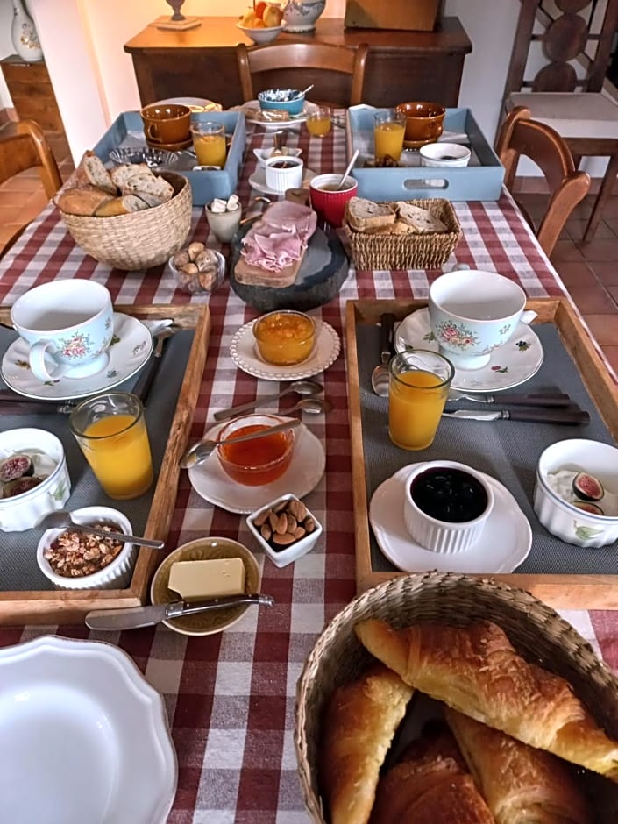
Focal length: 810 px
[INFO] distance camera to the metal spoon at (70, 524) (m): 0.768
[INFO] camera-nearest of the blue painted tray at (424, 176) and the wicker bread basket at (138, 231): wicker bread basket
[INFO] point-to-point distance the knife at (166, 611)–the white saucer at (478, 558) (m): 0.294
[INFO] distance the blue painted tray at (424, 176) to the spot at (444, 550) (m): 0.790
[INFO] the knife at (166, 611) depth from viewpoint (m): 0.724
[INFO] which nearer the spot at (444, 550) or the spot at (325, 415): spot at (444, 550)
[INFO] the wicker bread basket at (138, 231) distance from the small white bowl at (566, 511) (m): 0.690
